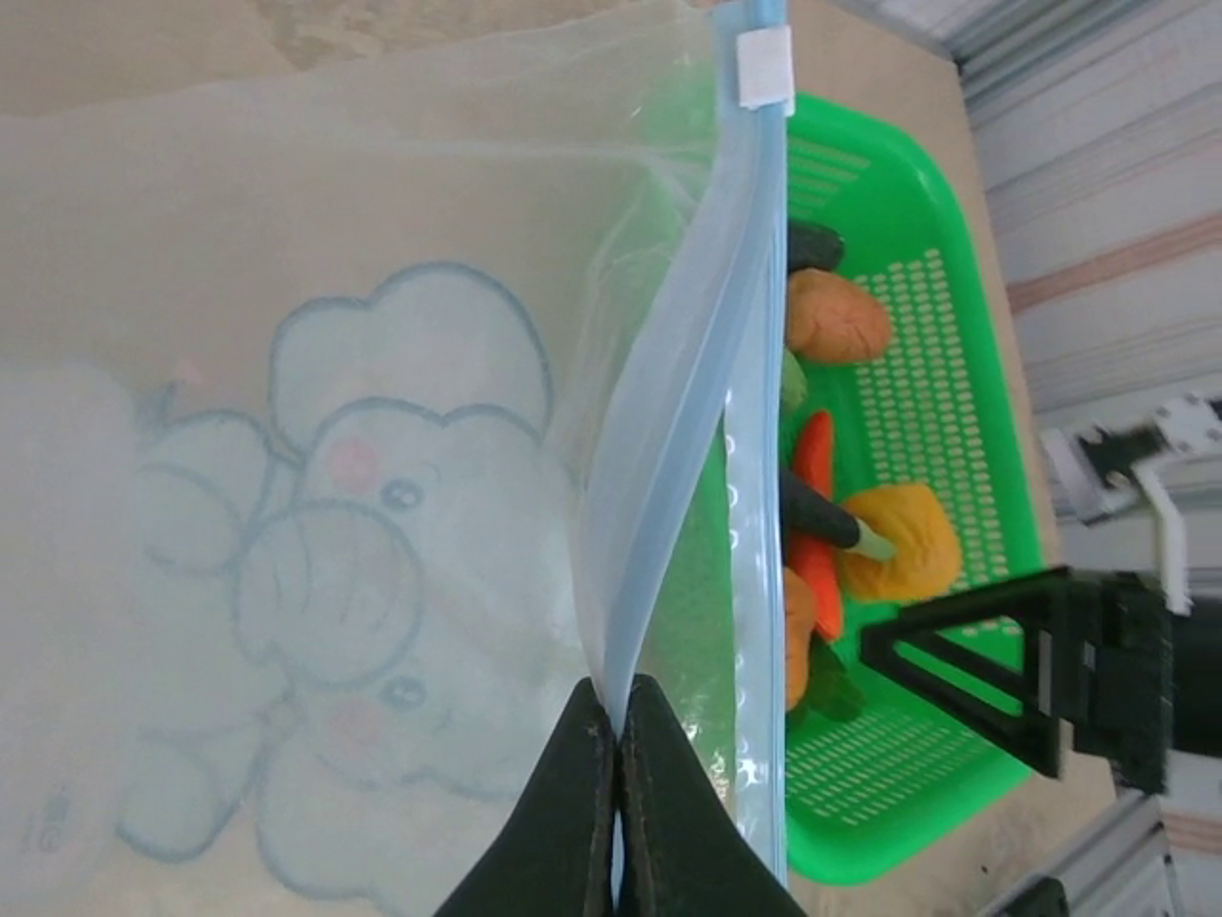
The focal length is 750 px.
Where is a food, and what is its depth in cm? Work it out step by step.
Position in the image: (837, 323)
Opposite edges: (837, 364), (841, 278)
Size in the image = sqrt((841 - 837)^2 + (364 - 278)^2) = 86 px
Actual size: about 5.2 cm
Depth = focal length * actual size / size in the image = 750 * 5.2 / 86 = 45.3 cm
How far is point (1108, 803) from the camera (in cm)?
63.6
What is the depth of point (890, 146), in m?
0.44
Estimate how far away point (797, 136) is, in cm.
40.6
